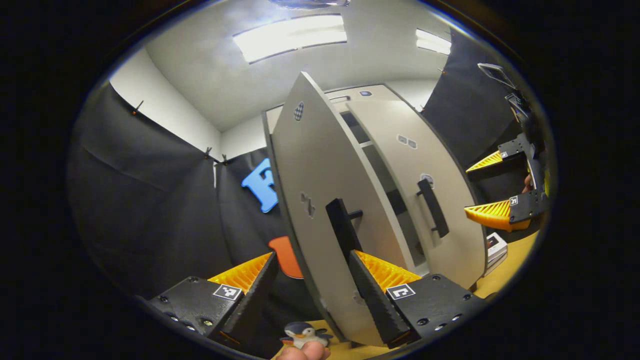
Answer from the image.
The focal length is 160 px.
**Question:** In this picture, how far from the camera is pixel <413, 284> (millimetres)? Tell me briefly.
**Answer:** I'd estimate 60 mm.

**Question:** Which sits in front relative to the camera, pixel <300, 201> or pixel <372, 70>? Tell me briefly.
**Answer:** Pixel <300, 201>.

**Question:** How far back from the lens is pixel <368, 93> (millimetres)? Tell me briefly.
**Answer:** Looks like 509 mm.

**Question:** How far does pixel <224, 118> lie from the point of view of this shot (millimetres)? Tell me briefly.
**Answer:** 1460 mm from the camera.

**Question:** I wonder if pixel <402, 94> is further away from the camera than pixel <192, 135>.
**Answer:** Yep

